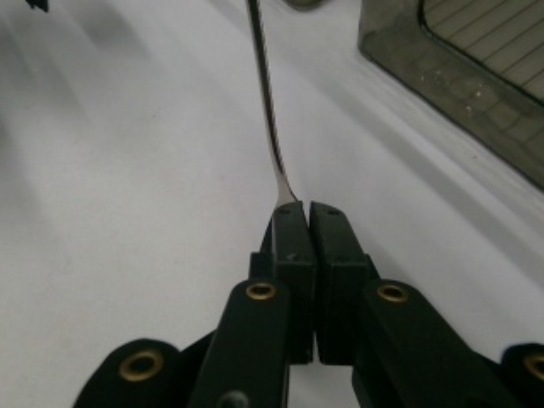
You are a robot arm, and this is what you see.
Along the camera's viewing axis, pixel [175, 315] is 13 centimeters out.
Of pixel [43, 124] and pixel [492, 255], the lower depth value goes to pixel [492, 255].
Measured from the camera, the closer of pixel [378, 252] and the slim handle seen at [266, 94] is pixel [378, 252].
